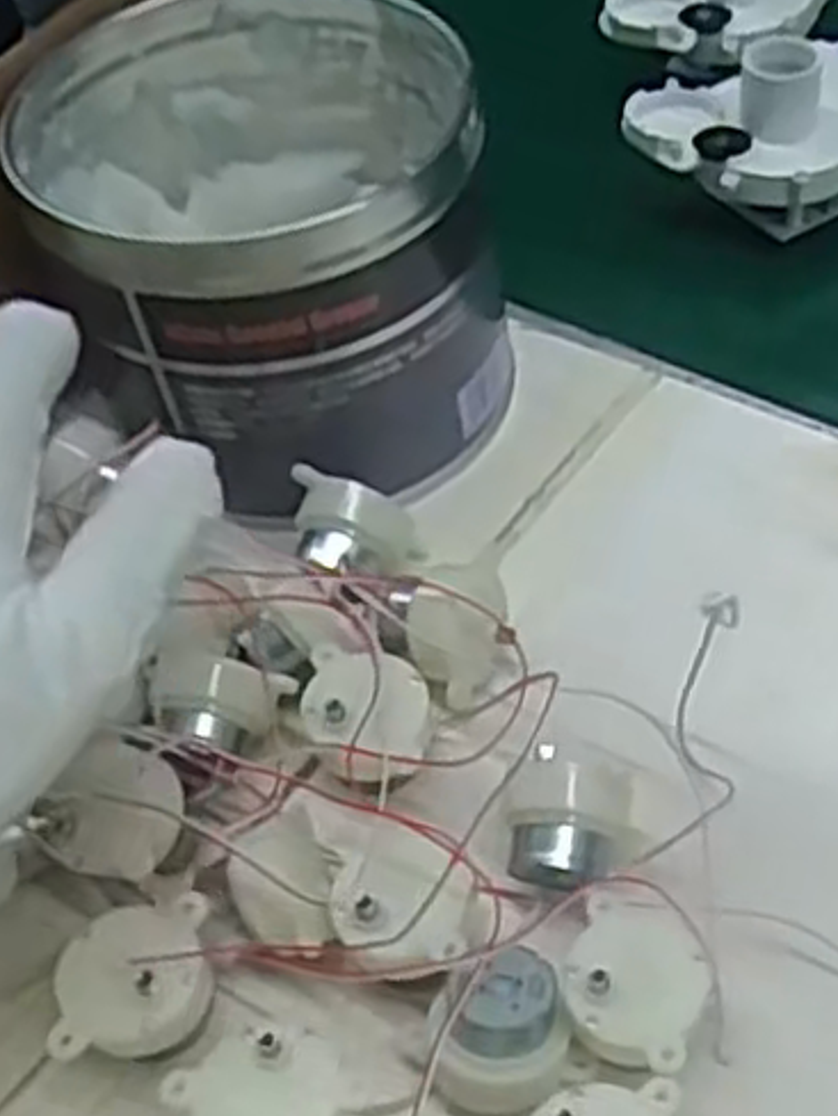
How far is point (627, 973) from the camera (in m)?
0.317
